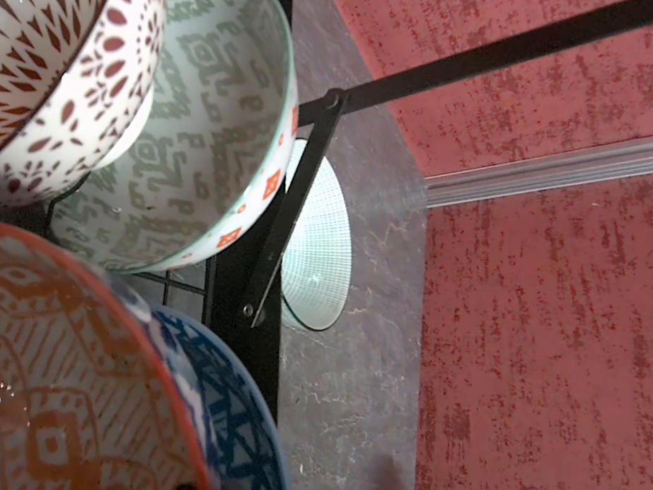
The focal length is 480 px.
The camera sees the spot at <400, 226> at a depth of 0.66 m.
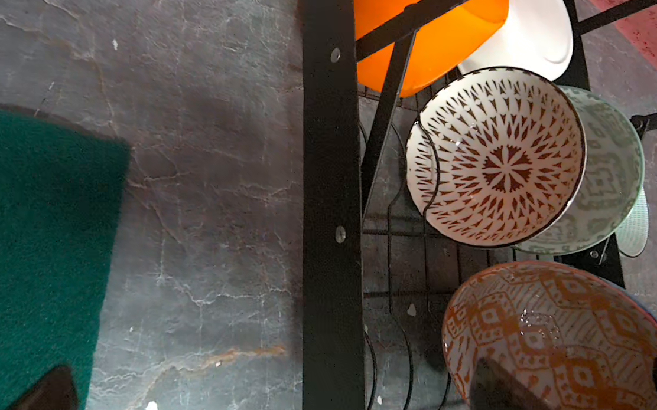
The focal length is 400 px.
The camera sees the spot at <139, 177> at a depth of 0.21 m.
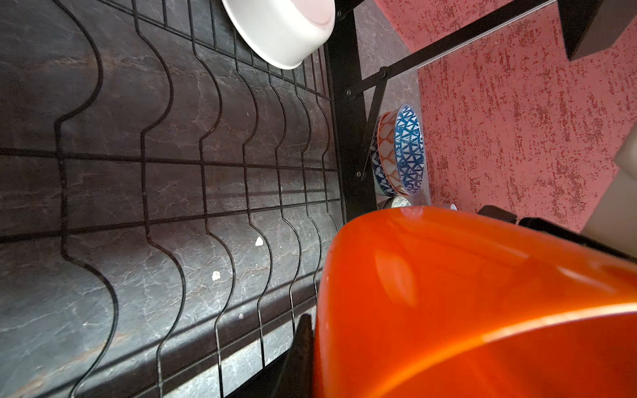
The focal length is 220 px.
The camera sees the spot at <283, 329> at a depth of 0.23 m.
